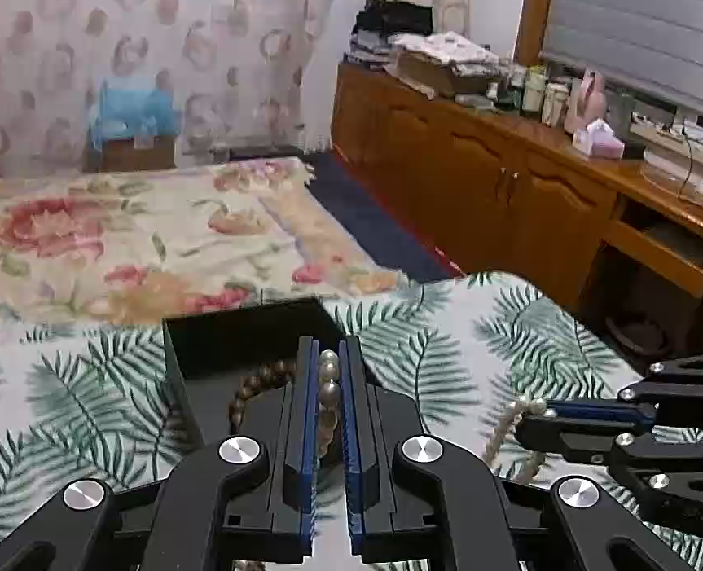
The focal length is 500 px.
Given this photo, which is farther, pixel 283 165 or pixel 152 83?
pixel 152 83

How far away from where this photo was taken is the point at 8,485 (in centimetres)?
25.9

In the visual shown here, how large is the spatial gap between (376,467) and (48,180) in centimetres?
145.7

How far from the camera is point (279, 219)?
4.164 ft

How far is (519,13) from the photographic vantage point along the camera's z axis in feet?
5.948

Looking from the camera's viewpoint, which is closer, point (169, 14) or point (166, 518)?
point (166, 518)

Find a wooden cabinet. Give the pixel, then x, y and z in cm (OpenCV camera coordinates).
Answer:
(493, 169), at (48.4, -38.6, 161.8)

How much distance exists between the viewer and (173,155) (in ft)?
6.118

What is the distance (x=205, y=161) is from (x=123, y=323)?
4.952 feet

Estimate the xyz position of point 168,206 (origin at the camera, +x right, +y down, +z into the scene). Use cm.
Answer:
(-47.5, -19.8, 122.6)

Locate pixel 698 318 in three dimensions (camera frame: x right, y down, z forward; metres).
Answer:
(0.672, 0.085, 0.803)

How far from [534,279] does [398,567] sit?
1412 millimetres

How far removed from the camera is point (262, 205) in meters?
1.315

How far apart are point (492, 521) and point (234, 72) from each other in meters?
2.240

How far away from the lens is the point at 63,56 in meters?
1.611

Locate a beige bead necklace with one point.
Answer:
(328,388)

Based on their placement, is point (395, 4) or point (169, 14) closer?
point (169, 14)

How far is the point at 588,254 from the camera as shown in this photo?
1.366m

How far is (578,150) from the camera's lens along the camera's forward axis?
142.6 cm
